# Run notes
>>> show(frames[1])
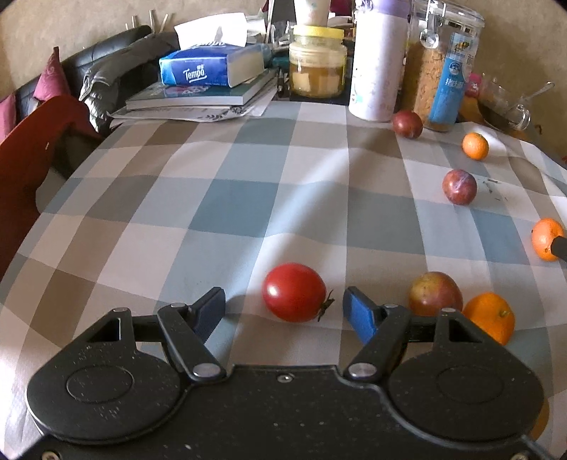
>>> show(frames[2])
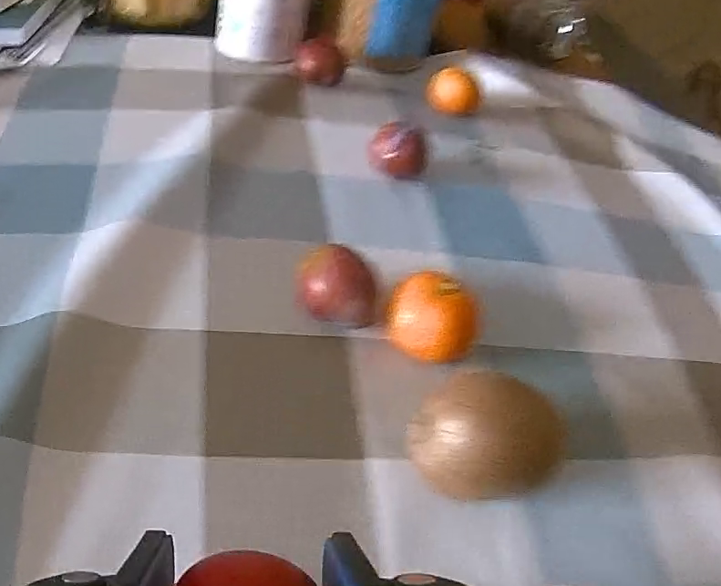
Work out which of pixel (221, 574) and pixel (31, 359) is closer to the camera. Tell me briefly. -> Pixel (221, 574) is closer to the camera.
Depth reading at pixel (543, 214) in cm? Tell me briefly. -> It's about 42.0 centimetres away.
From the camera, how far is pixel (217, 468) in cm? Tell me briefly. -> It's 23.9 centimetres away.
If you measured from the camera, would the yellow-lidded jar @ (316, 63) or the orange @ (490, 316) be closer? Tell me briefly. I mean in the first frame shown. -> The orange is nearer the lens.
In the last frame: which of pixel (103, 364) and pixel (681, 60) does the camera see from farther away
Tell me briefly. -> My answer is pixel (681, 60).
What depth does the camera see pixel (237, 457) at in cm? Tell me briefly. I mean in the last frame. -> Approximately 24.5 centimetres.
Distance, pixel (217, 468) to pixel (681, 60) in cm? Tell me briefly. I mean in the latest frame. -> Looks like 198.6 centimetres.
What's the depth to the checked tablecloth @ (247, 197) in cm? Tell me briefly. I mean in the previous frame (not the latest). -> I'd estimate 22.6 centimetres.
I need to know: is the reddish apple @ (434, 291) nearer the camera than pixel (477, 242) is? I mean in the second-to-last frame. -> Yes
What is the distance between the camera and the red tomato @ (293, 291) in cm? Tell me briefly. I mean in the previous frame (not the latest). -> Maybe 13.9 centimetres.
